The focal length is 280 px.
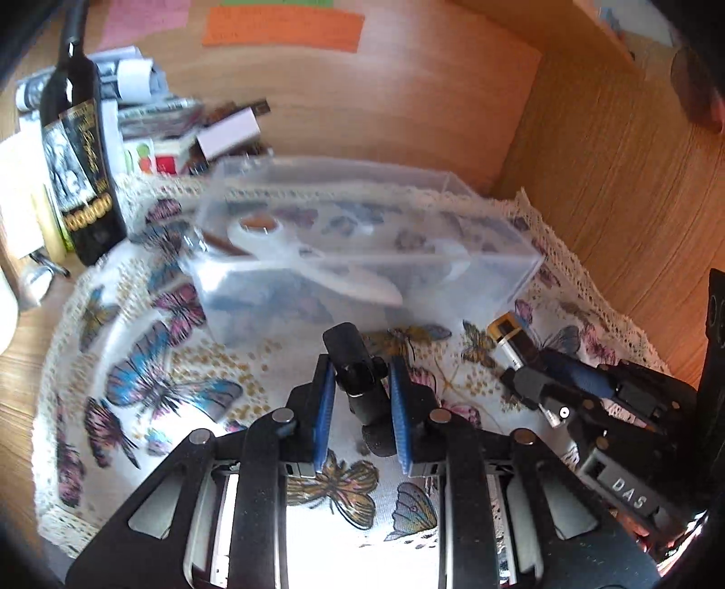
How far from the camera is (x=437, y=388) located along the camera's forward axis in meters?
0.179

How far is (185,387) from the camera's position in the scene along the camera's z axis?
13.8cm

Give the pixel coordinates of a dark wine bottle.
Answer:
(81,172)

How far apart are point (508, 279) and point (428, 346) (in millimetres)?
87

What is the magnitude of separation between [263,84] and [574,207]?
1.539 feet

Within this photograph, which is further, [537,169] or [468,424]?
[537,169]

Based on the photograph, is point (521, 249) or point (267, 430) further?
point (521, 249)

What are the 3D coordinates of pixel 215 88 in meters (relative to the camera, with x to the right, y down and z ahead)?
(-0.194, -0.269, 0.253)

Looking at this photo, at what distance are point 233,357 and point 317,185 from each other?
0.237 meters

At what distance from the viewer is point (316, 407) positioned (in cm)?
8.5

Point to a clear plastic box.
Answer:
[489, 272]

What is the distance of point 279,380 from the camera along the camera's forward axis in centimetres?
15.9

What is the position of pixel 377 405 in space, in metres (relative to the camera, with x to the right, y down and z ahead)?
(0.006, 0.047, 0.109)

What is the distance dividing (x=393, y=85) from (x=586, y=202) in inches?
12.80

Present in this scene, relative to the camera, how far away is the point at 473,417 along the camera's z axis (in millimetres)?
165

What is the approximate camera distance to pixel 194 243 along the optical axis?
0.115m

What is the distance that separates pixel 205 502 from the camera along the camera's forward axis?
0.046 meters

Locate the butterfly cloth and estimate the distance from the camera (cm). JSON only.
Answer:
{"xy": [149, 362], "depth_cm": 13.9}

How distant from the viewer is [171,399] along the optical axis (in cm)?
12.9

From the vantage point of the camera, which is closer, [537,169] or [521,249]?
[521,249]
